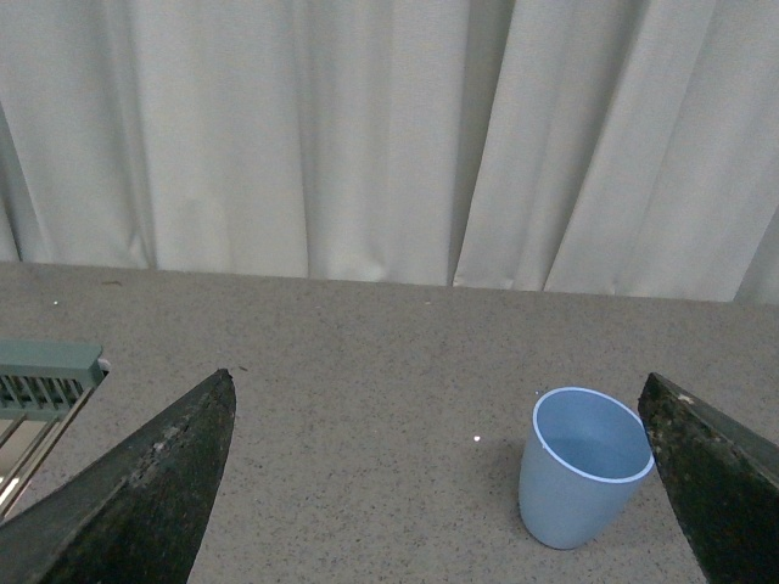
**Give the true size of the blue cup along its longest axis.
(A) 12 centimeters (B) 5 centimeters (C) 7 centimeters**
A

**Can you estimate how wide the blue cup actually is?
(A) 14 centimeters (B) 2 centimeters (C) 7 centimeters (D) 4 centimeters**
C

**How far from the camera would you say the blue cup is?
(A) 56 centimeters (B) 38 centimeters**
B

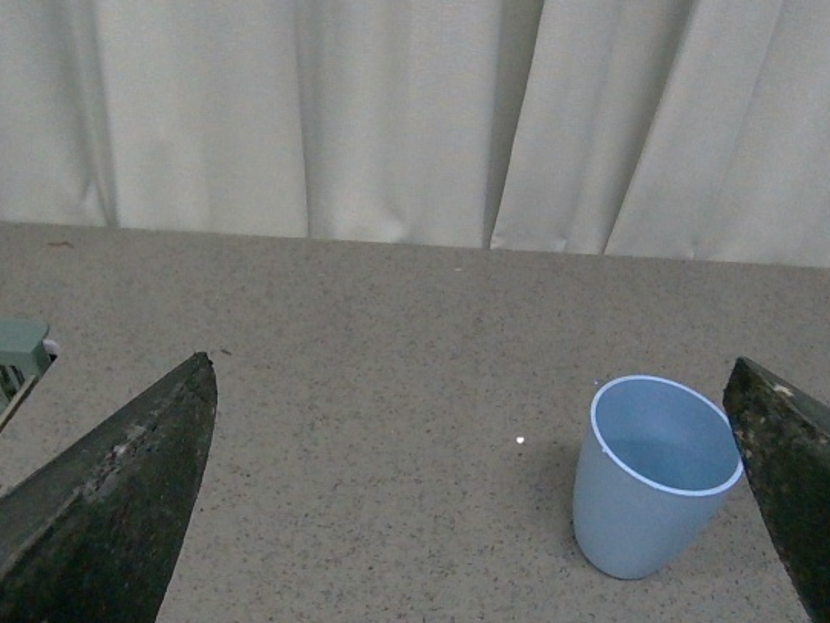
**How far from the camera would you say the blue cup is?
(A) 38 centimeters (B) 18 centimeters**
A

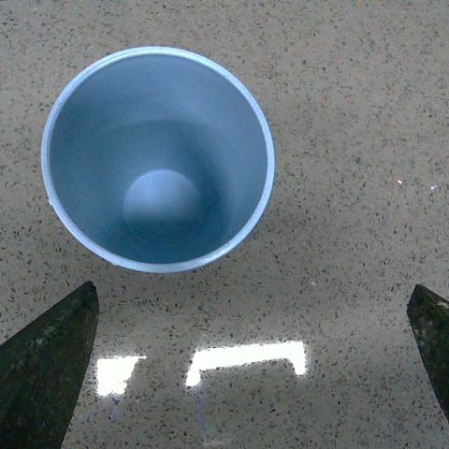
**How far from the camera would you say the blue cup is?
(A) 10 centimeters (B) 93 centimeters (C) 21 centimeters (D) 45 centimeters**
C

